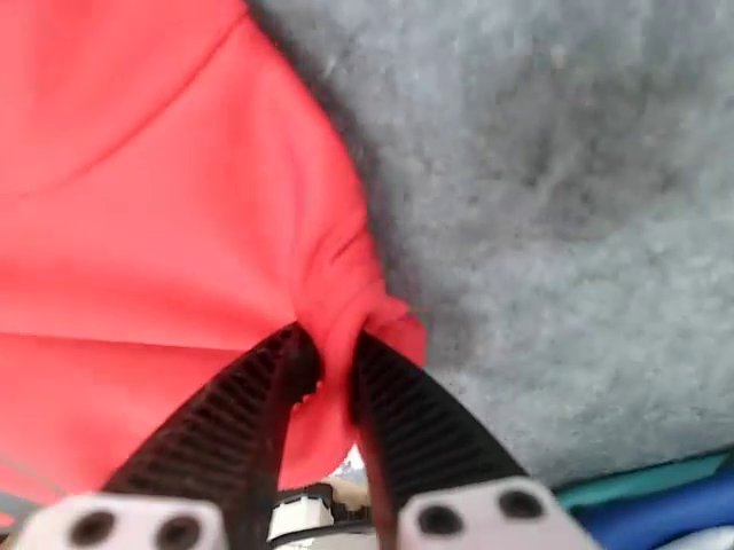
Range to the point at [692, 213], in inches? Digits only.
4.7
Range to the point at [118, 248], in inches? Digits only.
5.0
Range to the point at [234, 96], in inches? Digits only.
3.9
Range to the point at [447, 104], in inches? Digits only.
4.1
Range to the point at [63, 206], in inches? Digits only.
4.7
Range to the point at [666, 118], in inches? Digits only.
4.1
